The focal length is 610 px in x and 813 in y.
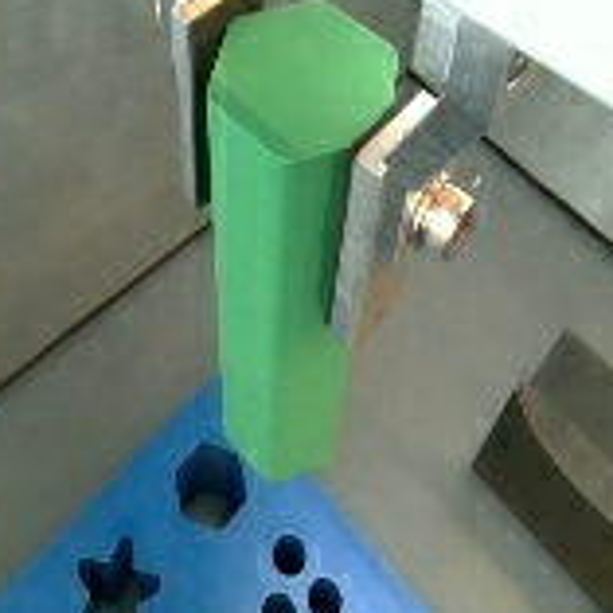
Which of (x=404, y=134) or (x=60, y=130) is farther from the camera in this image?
(x=60, y=130)

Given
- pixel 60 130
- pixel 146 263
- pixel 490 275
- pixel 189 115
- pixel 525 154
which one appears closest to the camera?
pixel 189 115

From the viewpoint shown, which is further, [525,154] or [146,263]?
[525,154]

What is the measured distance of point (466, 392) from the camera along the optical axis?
47.8 cm

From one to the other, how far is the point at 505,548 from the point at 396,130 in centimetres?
35.6

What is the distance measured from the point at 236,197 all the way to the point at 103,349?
34.2 cm

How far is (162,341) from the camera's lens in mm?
460

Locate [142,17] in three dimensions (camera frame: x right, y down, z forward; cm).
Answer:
(-12.0, -15.8, 44.7)

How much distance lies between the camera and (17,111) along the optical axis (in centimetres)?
39.4

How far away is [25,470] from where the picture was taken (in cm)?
39.3

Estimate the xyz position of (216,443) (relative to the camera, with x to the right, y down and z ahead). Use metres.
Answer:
(-0.055, 0.063, 0.369)

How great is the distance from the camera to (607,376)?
435 mm

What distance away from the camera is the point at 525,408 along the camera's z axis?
15.55 inches

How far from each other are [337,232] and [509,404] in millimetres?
295

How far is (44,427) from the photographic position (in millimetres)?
410

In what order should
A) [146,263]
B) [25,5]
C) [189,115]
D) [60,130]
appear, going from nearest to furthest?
[189,115] < [25,5] < [60,130] < [146,263]

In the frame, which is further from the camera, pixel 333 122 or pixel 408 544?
pixel 408 544

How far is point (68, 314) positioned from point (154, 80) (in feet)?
0.48

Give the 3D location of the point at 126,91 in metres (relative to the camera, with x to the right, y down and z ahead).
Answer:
(-0.133, -0.119, 0.448)

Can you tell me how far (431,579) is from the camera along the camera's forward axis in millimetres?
400

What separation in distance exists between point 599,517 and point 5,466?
0.38m

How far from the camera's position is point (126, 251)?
0.47 m

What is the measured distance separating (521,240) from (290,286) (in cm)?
47.0
